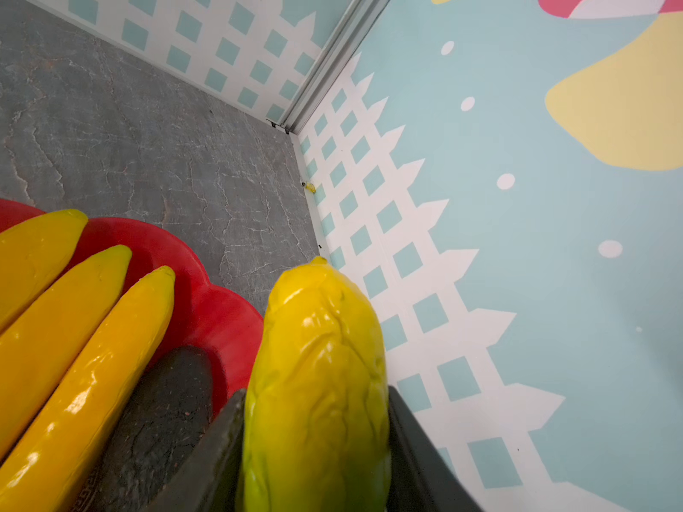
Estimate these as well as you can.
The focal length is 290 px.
Query: I want to know the distance between the gripper fingertips and the yellow-green fruit at pixel (317, 423). Give it in inches. Return JSON.
Result: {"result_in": 1.1}
Query: Which way to the red fruit bowl at pixel (214, 321) from the tool tip, left or right? Return JSON.
Result: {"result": "left"}
